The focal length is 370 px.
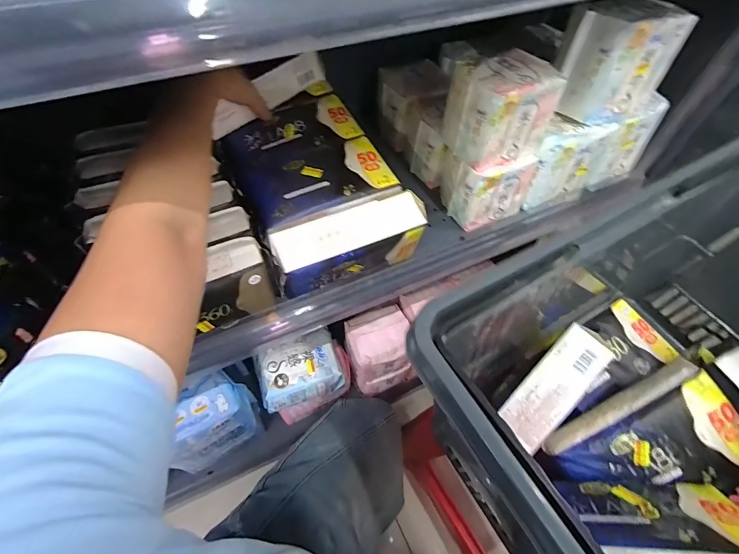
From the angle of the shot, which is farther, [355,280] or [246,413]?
[246,413]

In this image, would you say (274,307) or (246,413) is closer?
(274,307)

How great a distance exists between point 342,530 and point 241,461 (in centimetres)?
27.1

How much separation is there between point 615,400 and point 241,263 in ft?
1.351

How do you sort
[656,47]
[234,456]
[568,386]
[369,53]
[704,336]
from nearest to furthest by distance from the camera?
1. [568,386]
2. [656,47]
3. [704,336]
4. [369,53]
5. [234,456]

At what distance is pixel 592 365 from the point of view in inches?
13.84

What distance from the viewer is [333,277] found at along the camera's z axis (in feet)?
1.413

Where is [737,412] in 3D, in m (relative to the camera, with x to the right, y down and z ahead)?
(0.336, 0.123, 0.341)

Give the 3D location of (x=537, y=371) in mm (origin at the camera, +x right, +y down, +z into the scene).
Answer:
(161, 90, 359)

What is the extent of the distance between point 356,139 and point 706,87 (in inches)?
21.29

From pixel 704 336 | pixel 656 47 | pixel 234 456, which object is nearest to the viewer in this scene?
pixel 656 47

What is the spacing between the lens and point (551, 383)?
0.355 meters

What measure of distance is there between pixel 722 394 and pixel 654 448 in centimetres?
7.9

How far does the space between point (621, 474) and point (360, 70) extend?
0.636m

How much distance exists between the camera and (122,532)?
16.6cm

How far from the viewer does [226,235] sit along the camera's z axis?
40.0cm

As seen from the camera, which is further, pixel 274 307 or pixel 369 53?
pixel 369 53

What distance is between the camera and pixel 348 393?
0.749 meters

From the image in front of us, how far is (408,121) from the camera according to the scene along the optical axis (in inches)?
22.55

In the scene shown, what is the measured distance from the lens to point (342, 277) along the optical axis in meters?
0.449

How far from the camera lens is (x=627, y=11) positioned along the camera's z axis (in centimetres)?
43.1

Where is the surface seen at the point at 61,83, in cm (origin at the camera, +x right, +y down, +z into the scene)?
(-14.7, -9.2, 17.8)
